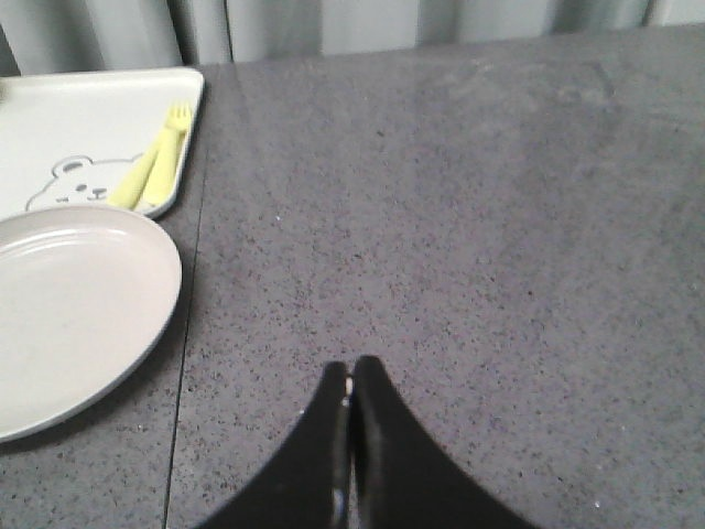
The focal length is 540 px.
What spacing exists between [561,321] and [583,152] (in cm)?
20.3

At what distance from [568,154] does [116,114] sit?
44.5cm

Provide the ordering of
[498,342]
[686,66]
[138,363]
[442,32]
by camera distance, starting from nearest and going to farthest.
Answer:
[138,363]
[498,342]
[686,66]
[442,32]

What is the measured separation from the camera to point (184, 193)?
0.47 m

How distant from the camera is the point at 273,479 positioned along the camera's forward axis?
0.235 ft

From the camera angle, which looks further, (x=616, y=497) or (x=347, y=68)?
(x=347, y=68)

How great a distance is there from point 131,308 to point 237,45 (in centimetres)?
39.5

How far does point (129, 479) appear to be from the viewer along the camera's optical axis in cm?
29.3

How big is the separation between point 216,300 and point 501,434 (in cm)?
20.5

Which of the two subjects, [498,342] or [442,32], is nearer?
[498,342]

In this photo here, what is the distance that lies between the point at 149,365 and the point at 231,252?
10.6cm

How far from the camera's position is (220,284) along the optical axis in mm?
391

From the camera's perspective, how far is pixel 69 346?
354mm

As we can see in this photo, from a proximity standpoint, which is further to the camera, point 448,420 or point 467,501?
point 448,420

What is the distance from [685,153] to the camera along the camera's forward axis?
487mm

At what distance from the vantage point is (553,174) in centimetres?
47.1

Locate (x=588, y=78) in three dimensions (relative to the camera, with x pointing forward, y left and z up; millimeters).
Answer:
(589, -258, 186)

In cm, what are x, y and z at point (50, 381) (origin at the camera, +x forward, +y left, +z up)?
(33.4, 18.3, -7.9)

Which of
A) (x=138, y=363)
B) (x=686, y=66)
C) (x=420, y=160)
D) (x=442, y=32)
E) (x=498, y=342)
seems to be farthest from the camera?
(x=442, y=32)

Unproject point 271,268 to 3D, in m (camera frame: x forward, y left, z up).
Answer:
(0.400, 0.057, -0.012)

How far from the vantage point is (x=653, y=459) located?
0.29 metres

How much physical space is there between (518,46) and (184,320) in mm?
510

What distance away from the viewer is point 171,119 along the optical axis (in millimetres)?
532
